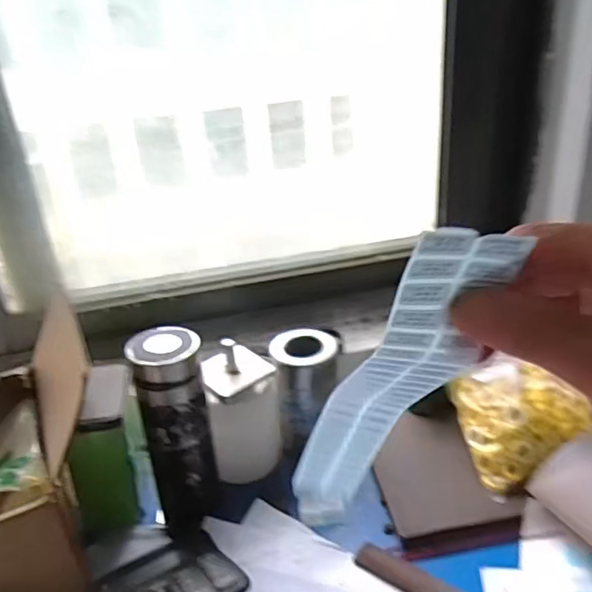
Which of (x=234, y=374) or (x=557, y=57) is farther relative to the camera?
(x=557, y=57)

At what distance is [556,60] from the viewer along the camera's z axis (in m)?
0.677

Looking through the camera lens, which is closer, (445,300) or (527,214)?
(445,300)

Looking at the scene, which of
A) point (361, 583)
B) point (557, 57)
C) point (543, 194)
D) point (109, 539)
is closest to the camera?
point (361, 583)

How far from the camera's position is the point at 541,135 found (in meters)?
0.723

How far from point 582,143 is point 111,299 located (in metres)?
0.605

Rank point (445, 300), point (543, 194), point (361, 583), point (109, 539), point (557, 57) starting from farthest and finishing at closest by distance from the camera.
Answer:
point (543, 194) > point (557, 57) > point (109, 539) > point (361, 583) > point (445, 300)

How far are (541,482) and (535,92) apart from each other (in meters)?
0.486

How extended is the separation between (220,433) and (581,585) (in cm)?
34.7

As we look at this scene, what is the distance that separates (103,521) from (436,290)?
481 millimetres

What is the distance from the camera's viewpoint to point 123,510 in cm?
57.1

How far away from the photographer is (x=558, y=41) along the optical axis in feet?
2.195

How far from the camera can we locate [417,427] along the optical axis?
0.644 metres

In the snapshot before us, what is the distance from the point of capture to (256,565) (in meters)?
0.518

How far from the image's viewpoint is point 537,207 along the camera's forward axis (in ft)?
2.484

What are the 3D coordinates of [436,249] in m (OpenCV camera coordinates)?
(0.050, -0.016, 0.198)

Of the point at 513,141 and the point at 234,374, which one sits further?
the point at 513,141

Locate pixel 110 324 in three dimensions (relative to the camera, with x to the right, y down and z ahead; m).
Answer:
(-0.234, 0.036, 0.710)

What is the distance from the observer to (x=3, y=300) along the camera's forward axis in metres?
0.696

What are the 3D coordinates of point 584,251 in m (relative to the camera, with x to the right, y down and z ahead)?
(0.101, -0.015, 0.196)

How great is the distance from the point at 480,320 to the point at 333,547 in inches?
15.26

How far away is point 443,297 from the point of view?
0.712 ft

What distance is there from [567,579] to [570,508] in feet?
0.192
